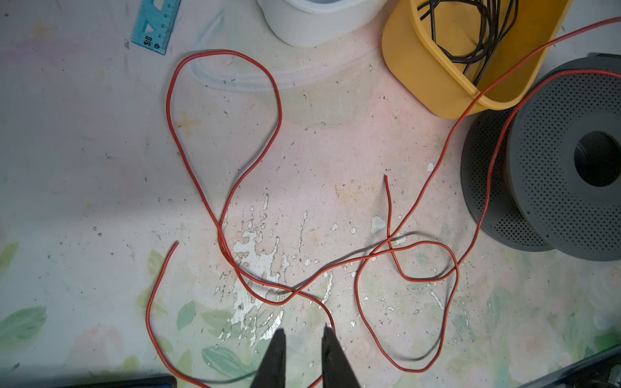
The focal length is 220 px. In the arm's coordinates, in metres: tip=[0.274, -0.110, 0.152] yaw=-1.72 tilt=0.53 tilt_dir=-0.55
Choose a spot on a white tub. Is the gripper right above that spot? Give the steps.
White tub: at (305, 22)
Spot straight below the gripper: (269, 265)
Gap right in the picture ≈ 0.028 m
Gap up in the picture ≈ 0.218 m
Picture right, in the arm's axes = (cos(yaw), sin(yaw)) = (cos(-1.72), sin(-1.72)) = (-0.149, -0.989)
Picture up, in the arm's axes = (-sin(yaw), cos(yaw)) = (0.989, -0.149)
Move = gap right × picture right + gap up × picture up = 0.028 × (-0.149, -0.989) + 0.218 × (0.989, -0.149) = (0.211, -0.060) m
Target = tip + move = (0.274, -0.110) + (0.211, -0.060) = (0.485, -0.170) m
Distance to move = √(0.211² + (-0.060)²) = 0.219 m
Lined up (within 0.02 m)? 0.219 ≥ 0.02, so no
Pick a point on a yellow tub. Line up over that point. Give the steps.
Yellow tub: at (432, 77)
Spot straight below the gripper: (269, 265)
Gap right in the picture ≈ 0.161 m
Gap up in the picture ≈ 0.183 m
Picture right, in the arm's axes = (cos(yaw), sin(yaw)) = (cos(-1.72), sin(-1.72)) = (-0.149, -0.989)
Picture up, in the arm's axes = (-sin(yaw), cos(yaw)) = (0.989, -0.149)
Move = gap right × picture right + gap up × picture up = 0.161 × (-0.149, -0.989) + 0.183 × (0.989, -0.149) = (0.157, -0.186) m
Target = tip + move = (0.274, -0.110) + (0.157, -0.186) = (0.431, -0.296) m
Distance to move = √(0.157² + (-0.186)²) = 0.243 m
Lined up before moving (within 0.02 m)? 0.243 ≥ 0.02, so no
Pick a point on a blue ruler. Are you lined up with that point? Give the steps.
Blue ruler: at (154, 26)
Spot straight below the gripper: (269, 265)
Gap right in the picture ≈ -0.111 m
Gap up in the picture ≈ 0.223 m
Picture right, in the arm's axes = (cos(yaw), sin(yaw)) = (cos(-1.72), sin(-1.72)) = (-0.149, -0.989)
Picture up, in the arm's axes = (-sin(yaw), cos(yaw)) = (0.989, -0.149)
Move = gap right × picture right + gap up × picture up = -0.111 × (-0.149, -0.989) + 0.223 × (0.989, -0.149) = (0.237, 0.077) m
Target = tip + move = (0.274, -0.110) + (0.237, 0.077) = (0.511, -0.033) m
Distance to move = √(0.237² + 0.077²) = 0.249 m
Lined up (within 0.02 m)? 0.249 ≥ 0.02, so no
